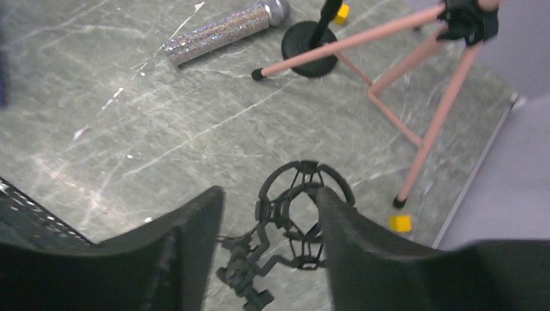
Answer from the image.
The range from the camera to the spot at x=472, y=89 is 574 mm.
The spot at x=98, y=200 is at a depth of 437 mm.
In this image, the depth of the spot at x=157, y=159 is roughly 460 mm.
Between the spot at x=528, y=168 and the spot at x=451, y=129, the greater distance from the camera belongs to the spot at x=451, y=129.
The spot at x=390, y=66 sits 553 mm from the camera.
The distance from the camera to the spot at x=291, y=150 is 496 mm.
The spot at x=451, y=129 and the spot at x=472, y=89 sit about 104 mm from each other.
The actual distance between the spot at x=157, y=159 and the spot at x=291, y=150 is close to 225 mm.
